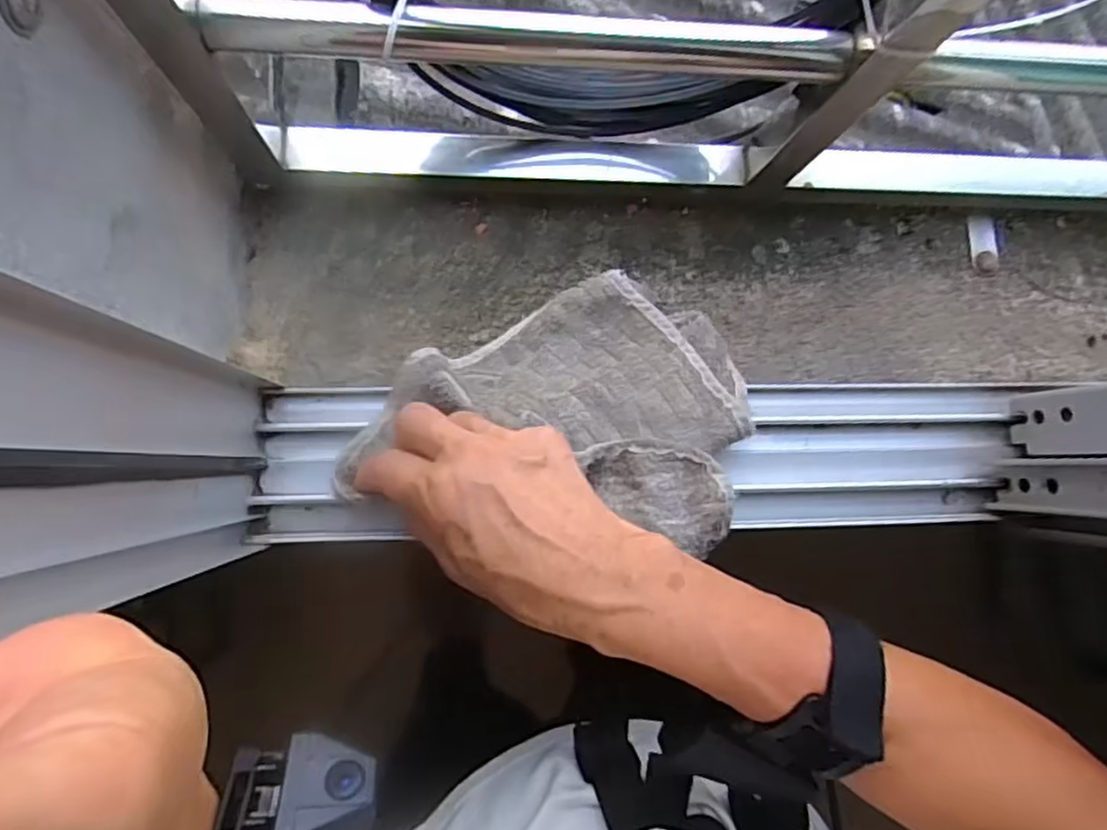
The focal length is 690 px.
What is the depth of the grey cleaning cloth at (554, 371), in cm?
37.4
